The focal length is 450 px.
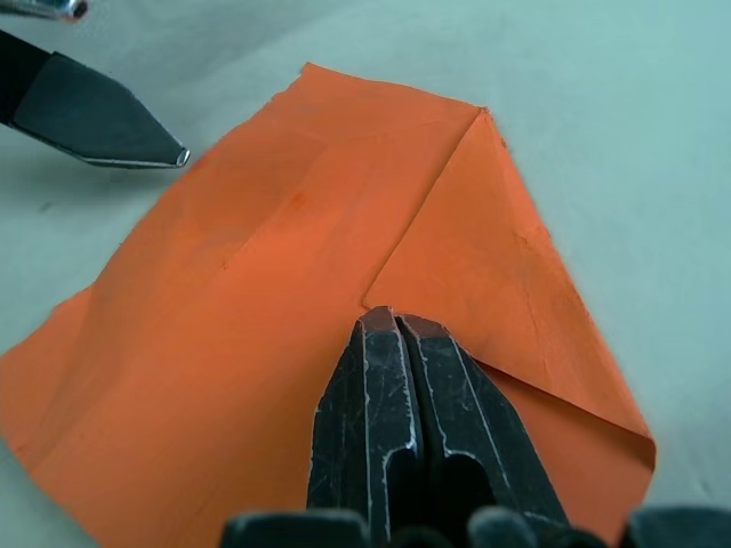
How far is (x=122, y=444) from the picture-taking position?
10.0 centimetres

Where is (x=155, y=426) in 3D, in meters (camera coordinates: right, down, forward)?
(-0.048, 0.036, 0.101)

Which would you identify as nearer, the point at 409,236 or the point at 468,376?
the point at 468,376

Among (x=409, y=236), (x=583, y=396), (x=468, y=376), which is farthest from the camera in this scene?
(x=409, y=236)

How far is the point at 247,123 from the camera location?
0.155 meters

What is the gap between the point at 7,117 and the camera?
0.442ft

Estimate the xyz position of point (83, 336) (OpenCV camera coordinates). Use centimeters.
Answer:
(-7.6, 1.8, 11.9)

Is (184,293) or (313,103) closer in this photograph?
(184,293)

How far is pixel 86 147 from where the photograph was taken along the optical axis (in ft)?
0.457

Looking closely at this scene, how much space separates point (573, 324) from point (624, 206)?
1.49 inches

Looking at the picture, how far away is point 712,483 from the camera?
0.082 metres

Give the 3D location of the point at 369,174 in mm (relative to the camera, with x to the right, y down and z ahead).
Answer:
(1, -28, 132)

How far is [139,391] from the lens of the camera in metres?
0.106

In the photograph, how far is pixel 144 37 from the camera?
0.629 feet

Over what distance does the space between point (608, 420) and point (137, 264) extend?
0.127 metres

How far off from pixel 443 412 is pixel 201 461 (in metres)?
0.061

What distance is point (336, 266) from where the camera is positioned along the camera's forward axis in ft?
0.391

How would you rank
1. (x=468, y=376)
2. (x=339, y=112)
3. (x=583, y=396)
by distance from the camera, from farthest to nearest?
(x=339, y=112) > (x=583, y=396) > (x=468, y=376)

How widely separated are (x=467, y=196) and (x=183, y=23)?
0.511ft

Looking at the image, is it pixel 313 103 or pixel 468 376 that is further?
pixel 313 103

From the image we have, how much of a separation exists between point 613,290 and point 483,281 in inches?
1.17

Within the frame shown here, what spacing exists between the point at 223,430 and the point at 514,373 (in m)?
0.065

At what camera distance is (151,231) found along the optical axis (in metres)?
0.136
